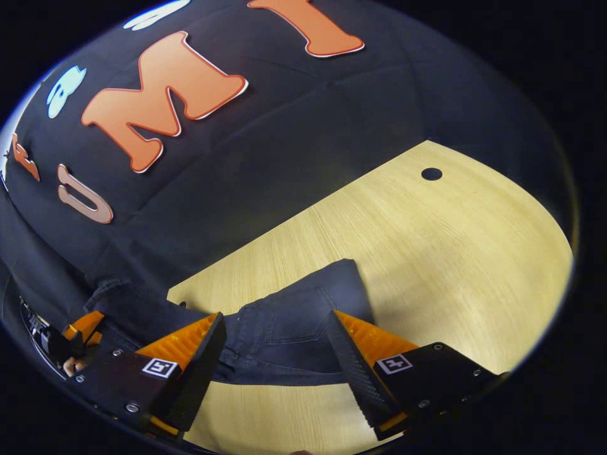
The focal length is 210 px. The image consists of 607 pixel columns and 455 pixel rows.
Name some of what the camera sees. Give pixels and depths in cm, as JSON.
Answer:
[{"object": "tabletop", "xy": [435, 253], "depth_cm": 28.4}, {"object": "jeans", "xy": [283, 325], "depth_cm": 27.1}]

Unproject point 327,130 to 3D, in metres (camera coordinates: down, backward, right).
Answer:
(-0.259, -0.428, 0.064)

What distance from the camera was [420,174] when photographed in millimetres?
436

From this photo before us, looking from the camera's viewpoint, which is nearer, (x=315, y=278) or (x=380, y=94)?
(x=315, y=278)

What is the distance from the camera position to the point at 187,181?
42.4 cm

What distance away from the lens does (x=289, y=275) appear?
0.420 meters

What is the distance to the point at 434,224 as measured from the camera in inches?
12.68

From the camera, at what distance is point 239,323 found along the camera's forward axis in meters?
0.337

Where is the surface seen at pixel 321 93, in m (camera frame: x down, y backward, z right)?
(-0.337, -0.358, 0.055)

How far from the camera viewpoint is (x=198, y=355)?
78mm

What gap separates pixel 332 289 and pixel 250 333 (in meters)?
0.171

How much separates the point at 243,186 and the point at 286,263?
0.775 ft

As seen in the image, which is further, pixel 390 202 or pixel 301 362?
pixel 390 202

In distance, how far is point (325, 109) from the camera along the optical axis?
1.272 feet

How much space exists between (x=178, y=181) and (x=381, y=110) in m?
0.566

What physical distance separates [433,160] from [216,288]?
73.6cm

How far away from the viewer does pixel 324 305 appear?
0.859ft

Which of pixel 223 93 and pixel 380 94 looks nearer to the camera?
pixel 223 93
